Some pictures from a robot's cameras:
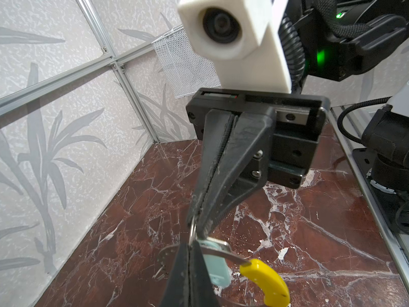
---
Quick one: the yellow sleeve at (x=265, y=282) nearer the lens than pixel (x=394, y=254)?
yes
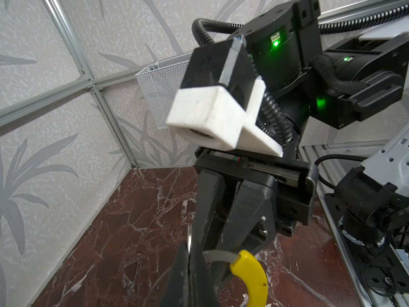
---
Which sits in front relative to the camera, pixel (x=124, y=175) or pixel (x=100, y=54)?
pixel (x=100, y=54)
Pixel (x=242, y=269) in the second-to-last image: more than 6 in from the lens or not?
no
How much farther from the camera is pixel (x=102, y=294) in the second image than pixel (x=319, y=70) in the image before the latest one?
8.1 in
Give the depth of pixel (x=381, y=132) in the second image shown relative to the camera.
approximately 23.5 in
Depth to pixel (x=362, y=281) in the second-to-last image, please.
approximately 11.2 in
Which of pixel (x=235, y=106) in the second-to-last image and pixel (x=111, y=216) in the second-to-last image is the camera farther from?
pixel (x=111, y=216) in the second-to-last image
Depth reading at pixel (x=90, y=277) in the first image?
approximately 16.0 in
